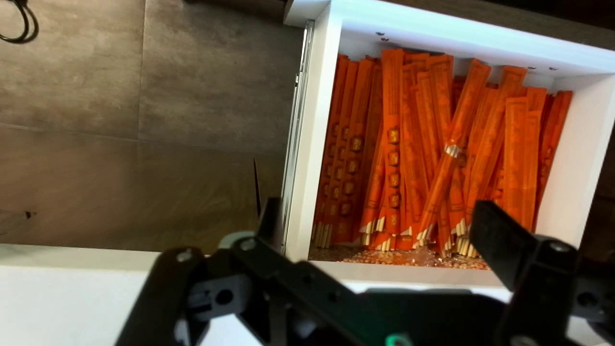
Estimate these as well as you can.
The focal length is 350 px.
**Which one is more in the foreground, the point at (337, 168) or the point at (268, 48)?**
the point at (337, 168)

**Find the depth of the point at (479, 94). A rough figure will do. Don't use digits.**
forty-three centimetres

**how far is it the point at (127, 114) to the point at (268, 48)
A rough figure will do. Don't use digits.**
forty-seven centimetres

**How much extra distance from the camera does the point at (528, 181) have compared with the point at (392, 333)? A rough figure will do. Don't use digits.**
thirty-seven centimetres

